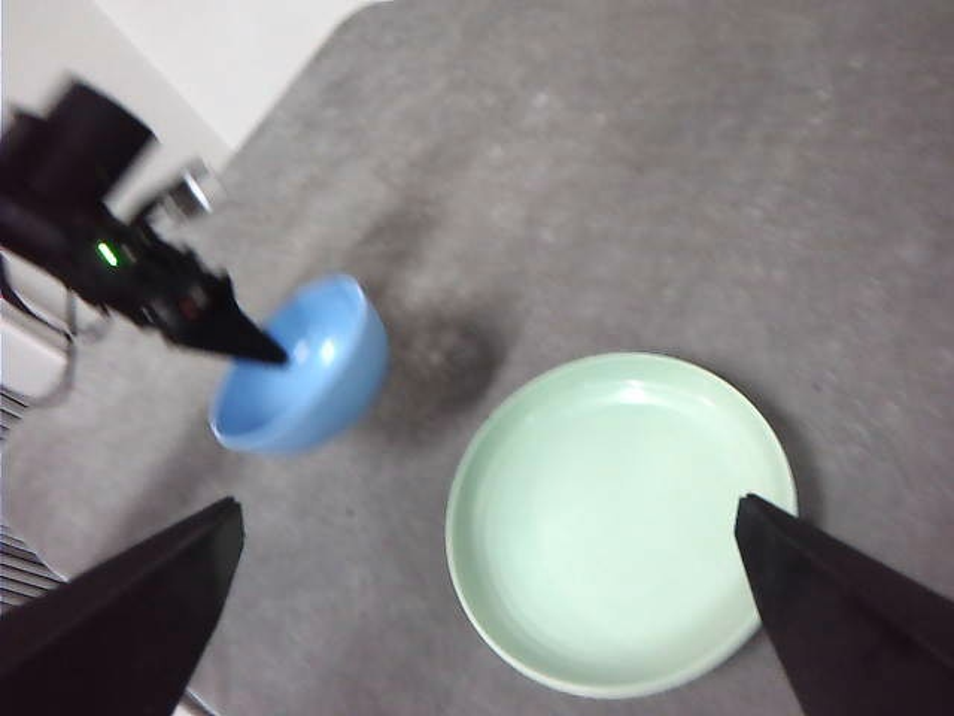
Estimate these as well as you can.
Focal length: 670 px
| side shift to align with the blue bowl at (254, 402) (mm; use signs: + is right) | -172 |
| distance from fingertips to the green plate at (598, 573) (mm) | 285 |
| end effector to the blue bowl at (254, 402) axial (mm) | 343 |
